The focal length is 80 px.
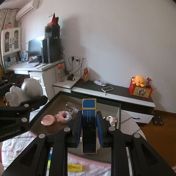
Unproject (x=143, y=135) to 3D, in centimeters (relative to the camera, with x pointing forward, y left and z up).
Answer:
(22.4, -21.1, -17.7)

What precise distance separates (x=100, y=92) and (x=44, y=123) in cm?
88.3

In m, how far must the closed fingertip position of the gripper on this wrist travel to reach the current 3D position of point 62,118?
0.176

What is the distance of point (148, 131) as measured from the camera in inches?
34.87

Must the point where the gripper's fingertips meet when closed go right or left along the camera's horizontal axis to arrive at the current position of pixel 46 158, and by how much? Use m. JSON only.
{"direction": "left", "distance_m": 0.038}

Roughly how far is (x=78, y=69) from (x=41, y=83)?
1.993ft

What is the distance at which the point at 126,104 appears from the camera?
0.980 metres

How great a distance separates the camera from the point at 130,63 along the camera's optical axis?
1036 millimetres

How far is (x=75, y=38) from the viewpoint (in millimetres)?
1098

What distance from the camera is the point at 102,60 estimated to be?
1146mm

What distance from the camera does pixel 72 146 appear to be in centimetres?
6.2

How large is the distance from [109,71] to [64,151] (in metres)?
1.221

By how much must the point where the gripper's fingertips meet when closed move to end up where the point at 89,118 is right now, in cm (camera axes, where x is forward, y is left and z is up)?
(-2.5, 0.0, 0.5)

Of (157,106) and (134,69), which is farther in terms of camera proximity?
(157,106)

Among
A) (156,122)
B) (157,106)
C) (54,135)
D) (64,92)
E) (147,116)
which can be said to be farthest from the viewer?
(157,106)

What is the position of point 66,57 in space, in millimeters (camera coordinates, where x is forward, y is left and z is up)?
(1278, 349, 509)

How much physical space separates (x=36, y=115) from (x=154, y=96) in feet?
5.192

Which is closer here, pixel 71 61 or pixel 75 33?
pixel 75 33

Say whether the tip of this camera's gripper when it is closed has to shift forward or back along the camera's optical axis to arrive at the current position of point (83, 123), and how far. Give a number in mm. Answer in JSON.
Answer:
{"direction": "back", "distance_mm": 28}

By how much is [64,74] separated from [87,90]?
425 millimetres

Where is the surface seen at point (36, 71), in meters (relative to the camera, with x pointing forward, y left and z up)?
(0.913, 0.670, 0.227)

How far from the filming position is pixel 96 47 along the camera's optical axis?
108.1cm

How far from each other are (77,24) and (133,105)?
1.392 metres

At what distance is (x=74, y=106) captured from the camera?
316 millimetres

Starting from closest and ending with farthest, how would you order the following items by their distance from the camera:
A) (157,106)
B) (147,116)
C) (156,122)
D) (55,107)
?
(55,107), (147,116), (156,122), (157,106)

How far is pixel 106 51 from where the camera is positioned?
1.067 m
